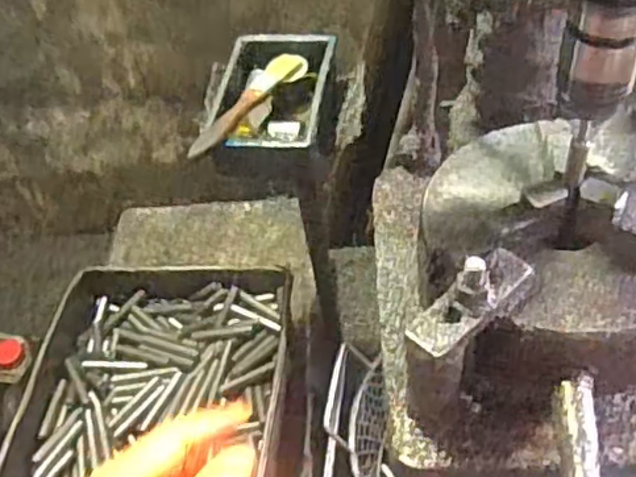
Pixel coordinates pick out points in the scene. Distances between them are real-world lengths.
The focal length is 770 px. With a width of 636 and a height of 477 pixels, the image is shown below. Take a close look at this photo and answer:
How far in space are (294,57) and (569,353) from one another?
39.0cm

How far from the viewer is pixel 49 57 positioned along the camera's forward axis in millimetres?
1564

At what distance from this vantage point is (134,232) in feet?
3.947

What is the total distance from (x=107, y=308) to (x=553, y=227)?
661 millimetres

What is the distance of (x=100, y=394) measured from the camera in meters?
0.923

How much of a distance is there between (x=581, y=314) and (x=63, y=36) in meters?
1.321

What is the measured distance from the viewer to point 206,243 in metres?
1.169

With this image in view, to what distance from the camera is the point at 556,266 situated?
50.3 centimetres

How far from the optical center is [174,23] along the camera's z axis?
4.919 ft

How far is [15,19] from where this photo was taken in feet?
5.016

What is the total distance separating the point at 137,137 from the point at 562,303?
141.3 centimetres

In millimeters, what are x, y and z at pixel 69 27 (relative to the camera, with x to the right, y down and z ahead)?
(-491, -418, 1512)

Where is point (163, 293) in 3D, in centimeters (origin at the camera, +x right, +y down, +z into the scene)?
(-20.2, 7.0, 101.8)

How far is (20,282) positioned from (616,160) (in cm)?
176.4

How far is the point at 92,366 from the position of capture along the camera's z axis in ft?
3.109

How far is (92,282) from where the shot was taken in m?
0.996

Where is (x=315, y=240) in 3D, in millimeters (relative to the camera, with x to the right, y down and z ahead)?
(-5, 2, 1674)
